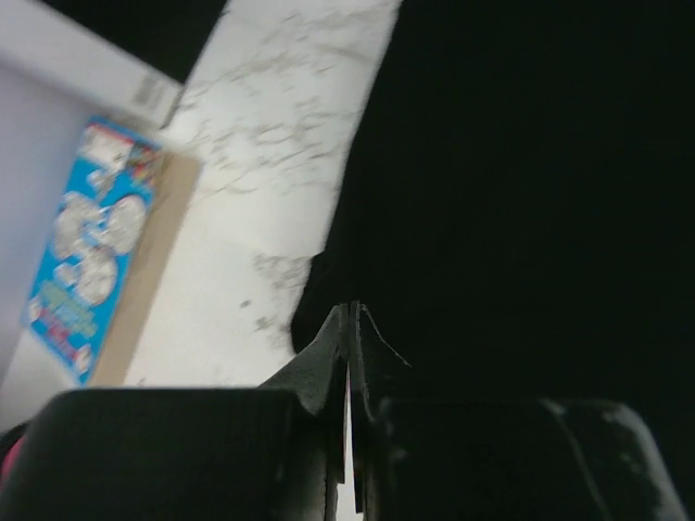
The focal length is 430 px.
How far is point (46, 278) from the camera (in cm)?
37.3
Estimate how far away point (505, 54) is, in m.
0.220
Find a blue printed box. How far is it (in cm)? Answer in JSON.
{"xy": [110, 190], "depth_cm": 34.1}
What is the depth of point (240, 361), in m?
0.300
